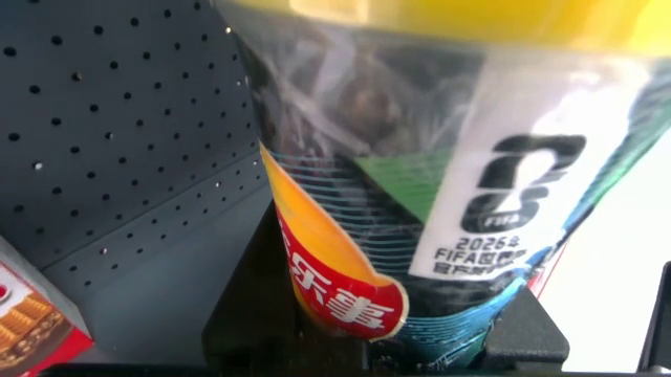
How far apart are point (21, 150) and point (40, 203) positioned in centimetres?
4.3

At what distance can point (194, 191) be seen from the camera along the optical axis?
34.9 cm

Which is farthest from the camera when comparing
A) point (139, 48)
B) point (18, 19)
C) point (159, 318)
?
point (159, 318)

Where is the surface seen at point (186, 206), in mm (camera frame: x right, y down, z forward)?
(-152, 14, 350)

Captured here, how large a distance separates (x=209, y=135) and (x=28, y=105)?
136mm

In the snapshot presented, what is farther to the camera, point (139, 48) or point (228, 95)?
point (228, 95)

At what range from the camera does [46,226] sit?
0.261 metres

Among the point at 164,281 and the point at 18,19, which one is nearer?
the point at 18,19

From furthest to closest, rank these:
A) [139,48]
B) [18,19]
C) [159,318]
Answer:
[159,318] → [139,48] → [18,19]

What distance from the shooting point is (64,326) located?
258 millimetres

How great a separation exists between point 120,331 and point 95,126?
17.8 centimetres

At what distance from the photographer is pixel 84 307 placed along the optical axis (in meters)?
0.302

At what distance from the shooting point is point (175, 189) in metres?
0.331

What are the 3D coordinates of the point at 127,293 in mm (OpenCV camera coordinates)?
(-196, 95, 320)

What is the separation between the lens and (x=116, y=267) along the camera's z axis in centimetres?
32.0

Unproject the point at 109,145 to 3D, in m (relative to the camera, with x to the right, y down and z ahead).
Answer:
(-0.178, -0.038, 0.268)

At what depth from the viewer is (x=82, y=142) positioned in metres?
0.254

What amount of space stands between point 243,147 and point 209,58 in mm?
103

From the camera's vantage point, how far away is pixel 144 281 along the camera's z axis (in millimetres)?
330

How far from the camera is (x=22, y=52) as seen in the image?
20.8 centimetres

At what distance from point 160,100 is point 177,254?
159 mm

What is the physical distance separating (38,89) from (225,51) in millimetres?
139
